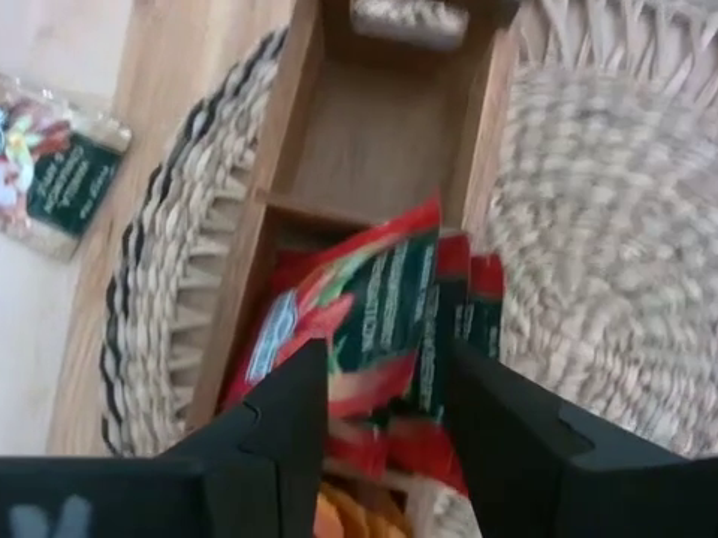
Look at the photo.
[request] Q: Based on the wrist camera image, which vertical direction must the end effector shift to point directly at the wooden tray near x=377, y=141?
[reply] up
[request] Alignment to the pale apple tea sachet near x=23, y=174, two components please: lateral and vertical.
[reply] 148 mm to the left, 22 mm up
[request] What is the forward (approach-axis) distance from the jaw tips to the pale apple tea sachet near x=23, y=174?
[reply] 115 mm
[request] What's the approach-axis offset to the wooden tray near x=377, y=141 from the fingertips?
[reply] 117 mm
